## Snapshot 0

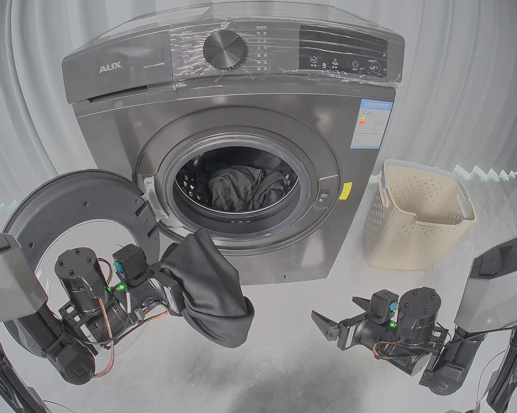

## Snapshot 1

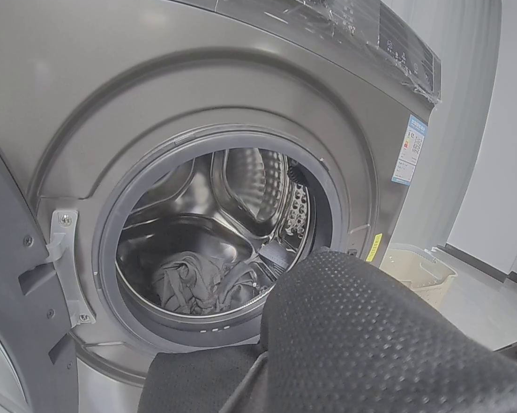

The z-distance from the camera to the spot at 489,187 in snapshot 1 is one hundred sixty centimetres.
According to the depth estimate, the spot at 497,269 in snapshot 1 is one hundred fifty-two centimetres from the camera.
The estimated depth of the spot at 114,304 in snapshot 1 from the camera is twenty-three centimetres.
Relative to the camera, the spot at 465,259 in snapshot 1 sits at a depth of one hundred eighty-two centimetres.
